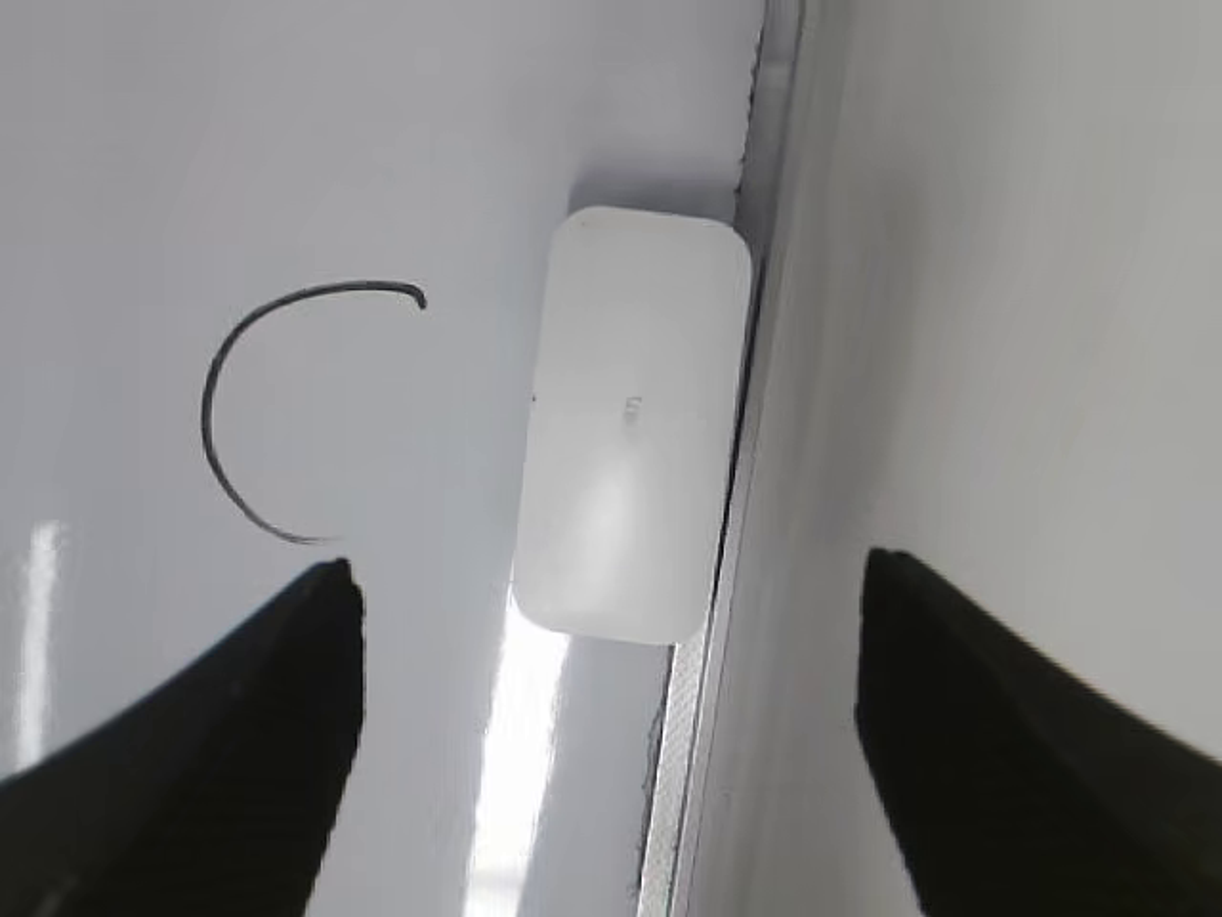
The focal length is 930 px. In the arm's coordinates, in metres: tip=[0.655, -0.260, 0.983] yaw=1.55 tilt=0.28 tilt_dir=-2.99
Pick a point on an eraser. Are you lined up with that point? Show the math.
Eraser: pixel (631, 426)
Going straight down, the gripper lands at: (621, 427)
Offset right in the image ≈ 0.003 m
Offset up in the image ≈ 0.001 m
Image right, in the arm's axes = (cos(yaw), sin(yaw)) = (cos(1.55), sin(1.55)) = (0.021, 1.000)
Image up, in the arm's axes = (-sin(yaw), cos(yaw)) = (-1.000, 0.021)
Move = offset right × image right + offset up × image up = 0.003 × (0.021, 1.000) + 0.001 × (-1.000, 0.021) = (-0.001, 0.003) m
New position = tip + move = (0.655, -0.260) + (-0.001, 0.003) = (0.654, -0.257) m
Length of the move = √((-0.001)² + 0.003²) = 0.003 m
Lined up (within 0.02 m)? 0.003 < 0.02, so yes
